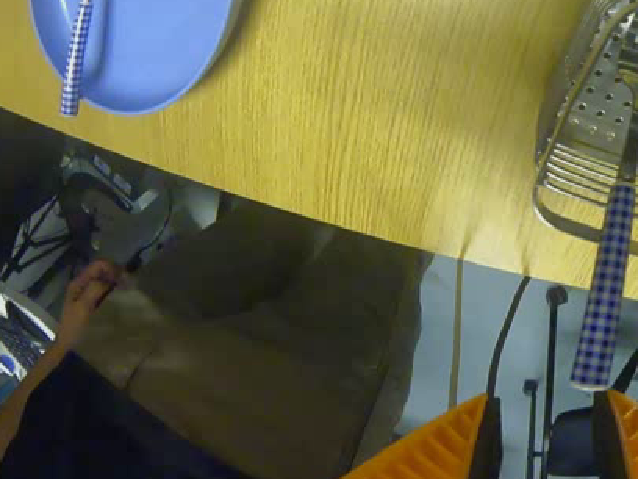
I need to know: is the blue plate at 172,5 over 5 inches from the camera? yes
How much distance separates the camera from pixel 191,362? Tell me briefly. Depth: 17.1 inches.
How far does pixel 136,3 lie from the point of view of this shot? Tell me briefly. It's about 12.0 inches away.
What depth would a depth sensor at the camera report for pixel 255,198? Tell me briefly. Roughly 14.6 inches from the viewpoint.
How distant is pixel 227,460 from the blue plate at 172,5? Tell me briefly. Straight line: 13.6 inches.
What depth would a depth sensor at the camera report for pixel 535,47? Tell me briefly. The depth is 9.0 inches.
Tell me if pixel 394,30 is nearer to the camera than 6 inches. no
